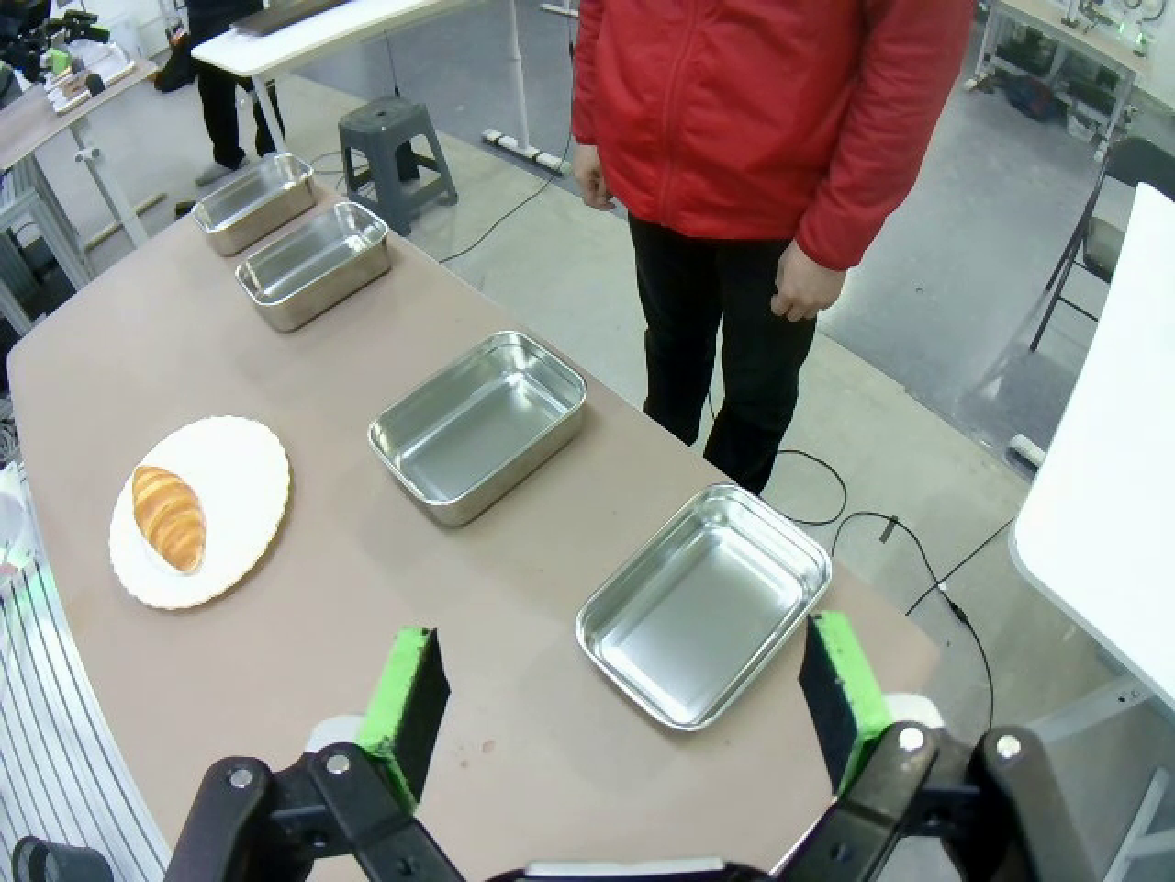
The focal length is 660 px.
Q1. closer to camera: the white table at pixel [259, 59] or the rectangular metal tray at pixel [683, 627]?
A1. The rectangular metal tray

